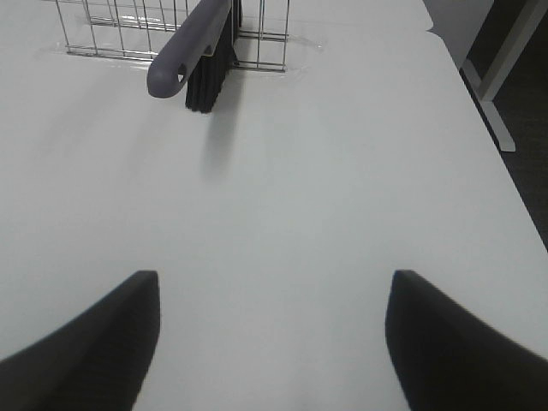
Depth of the spot at (539, 205) from the viewer?
A) 80.9 centimeters
B) 45.1 centimeters
C) 145.2 centimeters
C
Which would the camera see as farther away: the spot at (83, 257) or the spot at (205, 184)?
A) the spot at (83, 257)
B) the spot at (205, 184)
B
I'd like to know how much farther the spot at (392, 184) is than the spot at (173, 347) from where the camera is.
A) 13.8 centimeters
B) 26.3 centimeters
A
Camera distance of the spot at (221, 221)?
A) 23.4 centimeters
B) 43.1 centimeters
B
what is distance of the spot at (5, 63) to the camera
A) 6.4 centimeters
B) 56.9 centimeters
C) 13.3 centimeters
D) 27.5 centimeters
B
